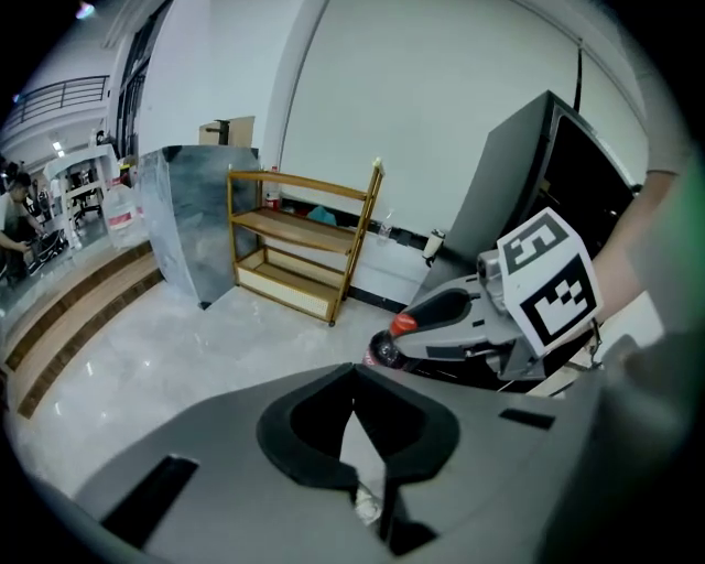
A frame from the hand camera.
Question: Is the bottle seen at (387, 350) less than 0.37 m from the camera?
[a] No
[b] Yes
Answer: [b] Yes

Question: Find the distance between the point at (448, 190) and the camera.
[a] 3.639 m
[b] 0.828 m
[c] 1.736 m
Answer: [b] 0.828 m

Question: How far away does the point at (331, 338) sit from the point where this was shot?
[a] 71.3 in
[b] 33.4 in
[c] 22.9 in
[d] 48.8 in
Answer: [b] 33.4 in

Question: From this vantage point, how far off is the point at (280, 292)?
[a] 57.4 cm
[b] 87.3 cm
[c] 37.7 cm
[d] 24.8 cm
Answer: [b] 87.3 cm

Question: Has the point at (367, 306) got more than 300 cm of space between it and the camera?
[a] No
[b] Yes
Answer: [a] No

